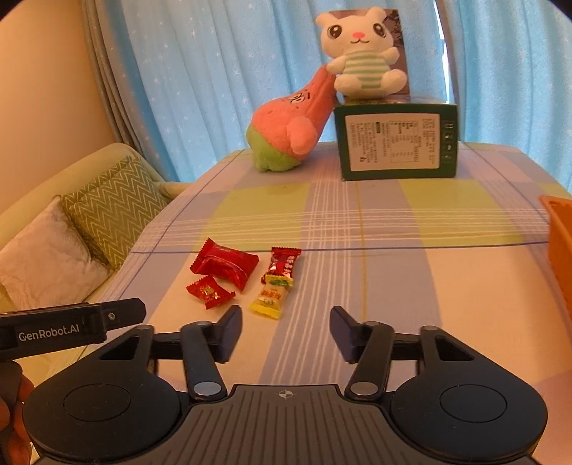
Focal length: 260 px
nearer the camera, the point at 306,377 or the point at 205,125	The point at 306,377
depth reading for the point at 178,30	28.7 inches
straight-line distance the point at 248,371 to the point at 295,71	32.2 inches
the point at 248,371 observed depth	8.0 inches
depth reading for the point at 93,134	44.0 inches
